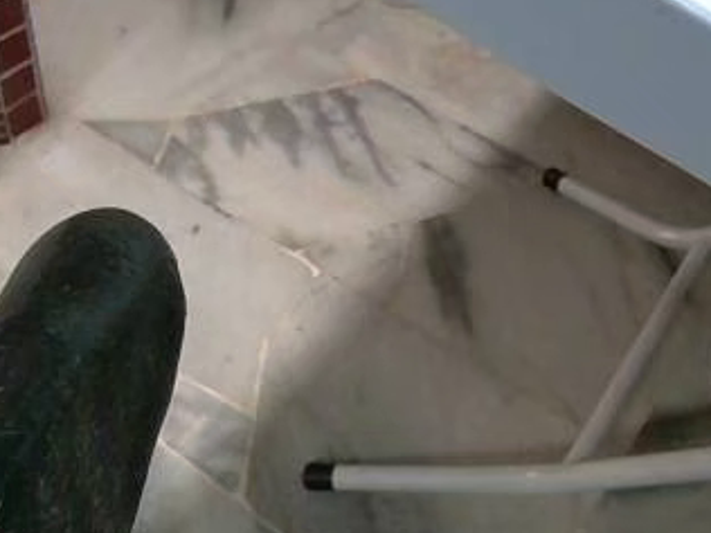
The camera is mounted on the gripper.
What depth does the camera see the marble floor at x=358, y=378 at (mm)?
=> Maybe 927 millimeters.
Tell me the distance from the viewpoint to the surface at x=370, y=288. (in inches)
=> The camera is 38.7 inches from the surface at x=370, y=288.
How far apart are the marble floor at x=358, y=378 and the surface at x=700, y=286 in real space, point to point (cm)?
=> Around 42.6 centimeters, point to point.
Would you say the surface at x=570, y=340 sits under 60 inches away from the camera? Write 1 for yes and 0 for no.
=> 1
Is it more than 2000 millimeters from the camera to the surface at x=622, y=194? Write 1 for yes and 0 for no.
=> 0
